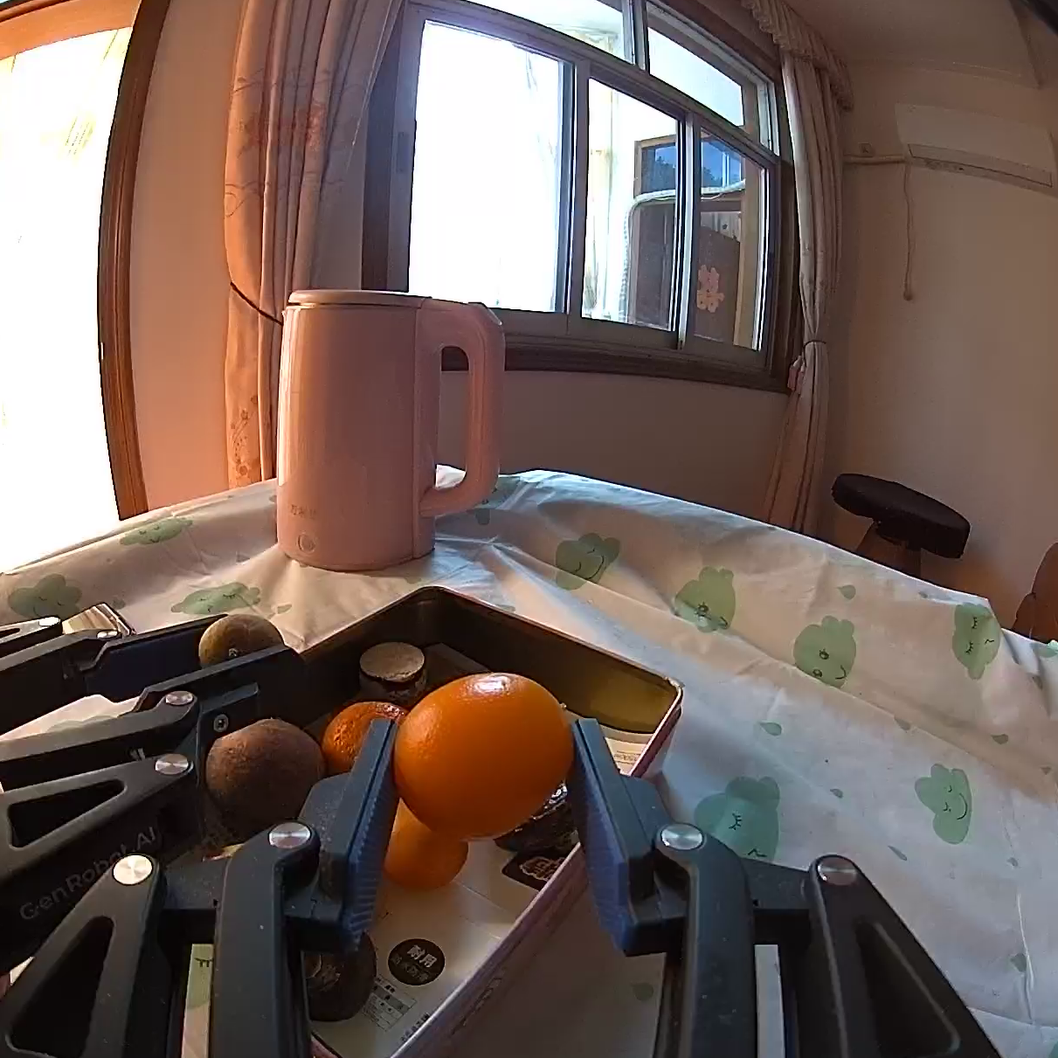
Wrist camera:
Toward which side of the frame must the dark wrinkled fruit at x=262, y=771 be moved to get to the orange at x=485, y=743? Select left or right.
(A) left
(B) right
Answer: (B) right
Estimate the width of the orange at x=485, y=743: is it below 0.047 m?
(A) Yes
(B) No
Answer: (A) Yes
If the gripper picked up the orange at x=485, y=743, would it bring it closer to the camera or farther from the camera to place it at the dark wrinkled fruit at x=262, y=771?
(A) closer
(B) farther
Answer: (B) farther
